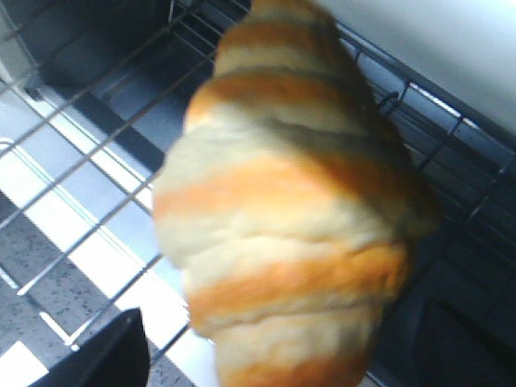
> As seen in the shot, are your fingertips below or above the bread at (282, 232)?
below
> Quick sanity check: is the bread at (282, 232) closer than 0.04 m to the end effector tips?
yes
